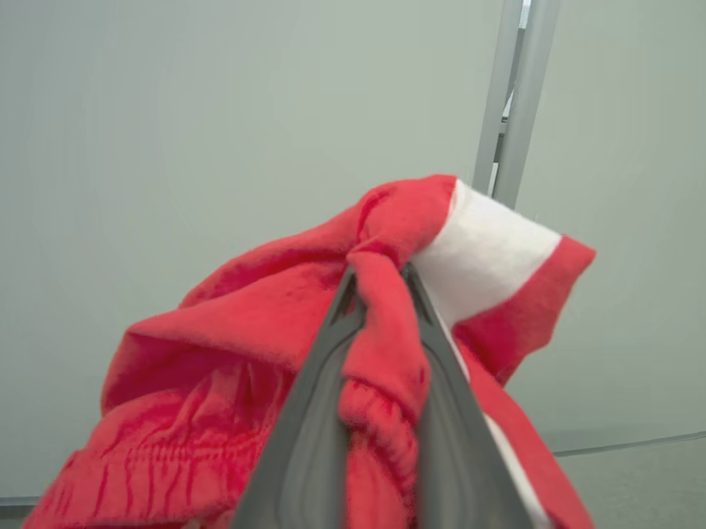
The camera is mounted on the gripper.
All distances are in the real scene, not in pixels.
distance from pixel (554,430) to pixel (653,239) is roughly 42.3 cm
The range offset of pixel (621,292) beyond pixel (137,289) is 9.3 cm.
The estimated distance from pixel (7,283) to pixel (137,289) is 17.9 cm.
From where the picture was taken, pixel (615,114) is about 51.9 cm away.
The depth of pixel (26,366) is 55.5 cm.
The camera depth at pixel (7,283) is 51.1 cm.
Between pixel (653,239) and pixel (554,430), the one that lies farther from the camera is pixel (554,430).
